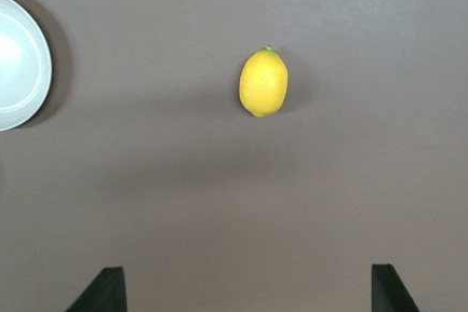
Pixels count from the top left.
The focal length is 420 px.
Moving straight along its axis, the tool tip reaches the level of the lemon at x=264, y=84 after 36.6 centimetres.
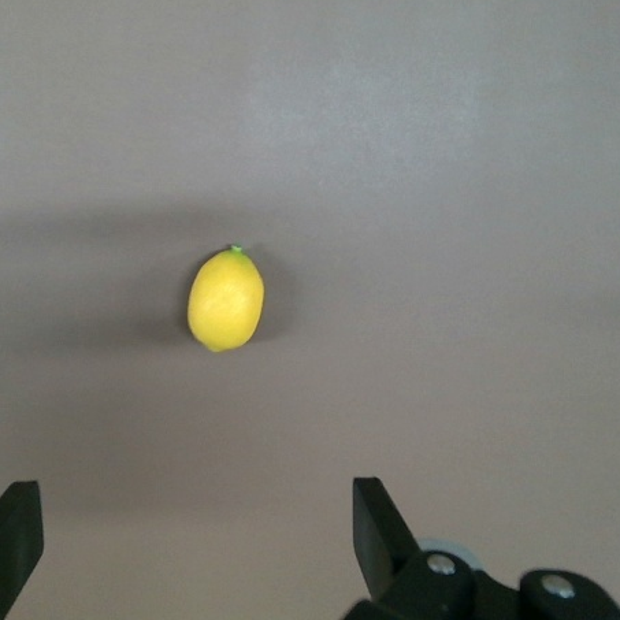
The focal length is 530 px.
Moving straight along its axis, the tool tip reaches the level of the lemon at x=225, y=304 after 26.8 centimetres.
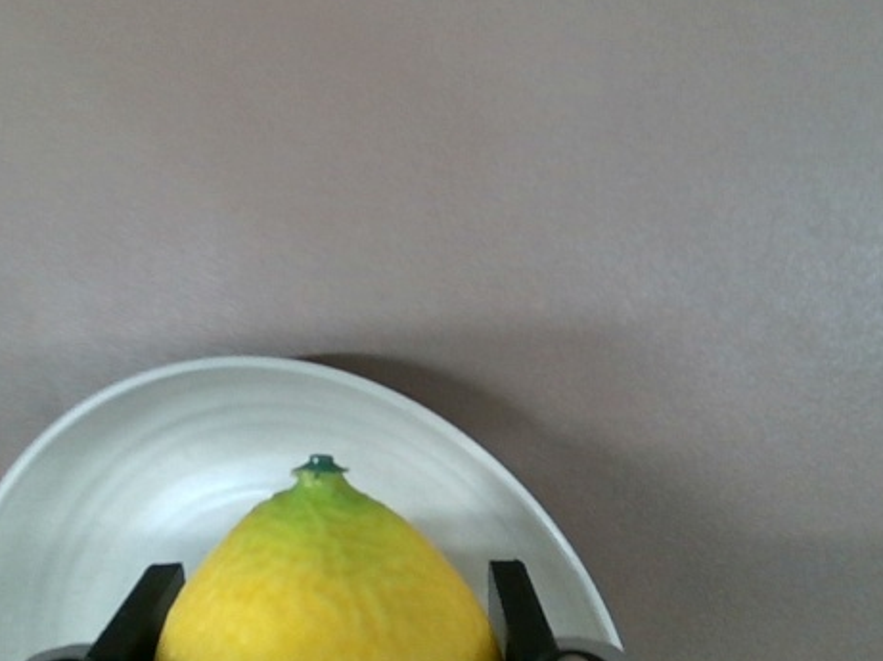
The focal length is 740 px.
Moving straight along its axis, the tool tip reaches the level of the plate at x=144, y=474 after 5.6 centimetres.
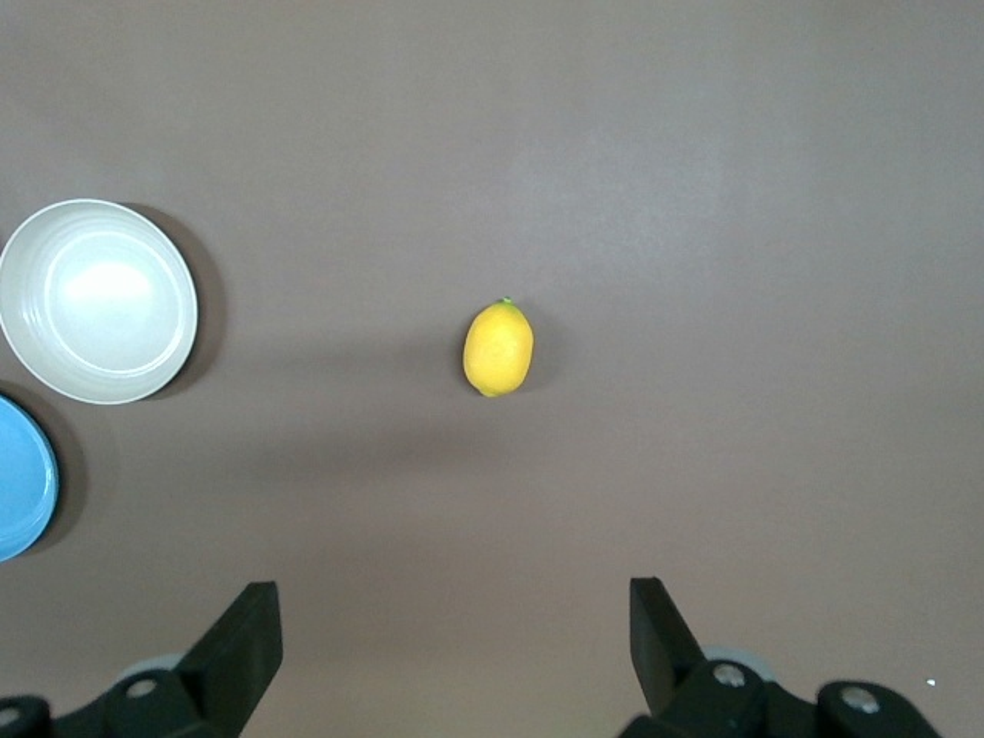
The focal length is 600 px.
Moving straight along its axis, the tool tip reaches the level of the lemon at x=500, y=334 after 36.8 centimetres.
